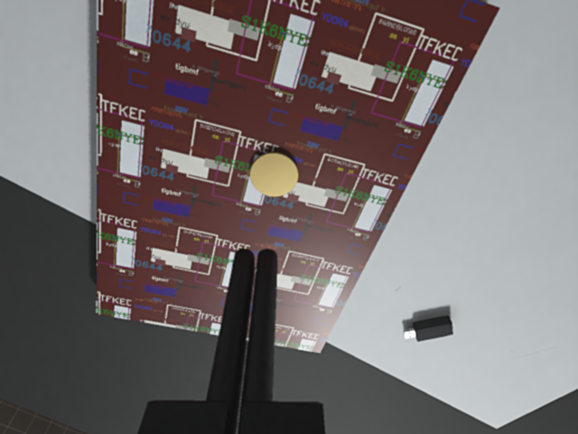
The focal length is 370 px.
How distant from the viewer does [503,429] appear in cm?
32.6

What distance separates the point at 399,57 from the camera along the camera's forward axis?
14.4 cm

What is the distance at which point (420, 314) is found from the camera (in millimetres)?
240

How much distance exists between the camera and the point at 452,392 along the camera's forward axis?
11.39 inches

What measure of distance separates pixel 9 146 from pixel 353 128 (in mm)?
159

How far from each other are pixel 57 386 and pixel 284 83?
286 mm

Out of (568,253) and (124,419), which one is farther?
(124,419)

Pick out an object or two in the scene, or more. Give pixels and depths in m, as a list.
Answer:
- coin [274,174]: 0.169 m
- book [243,106]: 0.154 m
- plug [430,328]: 0.237 m

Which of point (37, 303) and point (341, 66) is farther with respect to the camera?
point (37, 303)

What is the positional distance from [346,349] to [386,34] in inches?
7.86

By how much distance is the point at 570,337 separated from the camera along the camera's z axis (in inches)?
10.01

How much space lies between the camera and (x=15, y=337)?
9.94 inches

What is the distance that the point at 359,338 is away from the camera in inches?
9.94

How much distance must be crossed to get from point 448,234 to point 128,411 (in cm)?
28.3

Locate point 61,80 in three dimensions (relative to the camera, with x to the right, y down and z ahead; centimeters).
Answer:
(-9.6, -5.8, 15.8)

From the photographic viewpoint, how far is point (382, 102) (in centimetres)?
15.4

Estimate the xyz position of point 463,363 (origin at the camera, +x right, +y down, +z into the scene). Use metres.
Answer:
(0.126, 0.105, 0.269)

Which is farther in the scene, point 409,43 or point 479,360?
point 479,360
